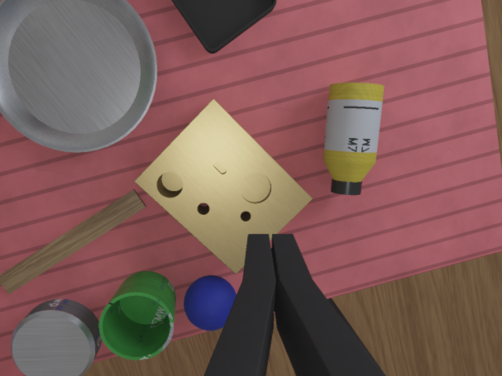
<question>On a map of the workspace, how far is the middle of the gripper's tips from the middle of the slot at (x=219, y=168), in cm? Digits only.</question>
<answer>1</answer>
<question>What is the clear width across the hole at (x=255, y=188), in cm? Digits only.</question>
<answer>3</answer>
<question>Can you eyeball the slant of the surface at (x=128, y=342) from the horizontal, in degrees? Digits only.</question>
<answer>87</answer>
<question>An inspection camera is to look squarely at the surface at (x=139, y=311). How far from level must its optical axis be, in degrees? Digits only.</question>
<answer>90</answer>
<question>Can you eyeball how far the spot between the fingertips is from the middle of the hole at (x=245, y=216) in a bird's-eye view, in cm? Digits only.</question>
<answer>5</answer>
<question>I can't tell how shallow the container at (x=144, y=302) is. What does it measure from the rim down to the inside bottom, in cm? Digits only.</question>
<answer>6</answer>
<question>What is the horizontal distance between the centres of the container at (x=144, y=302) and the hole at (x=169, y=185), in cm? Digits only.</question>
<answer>14</answer>
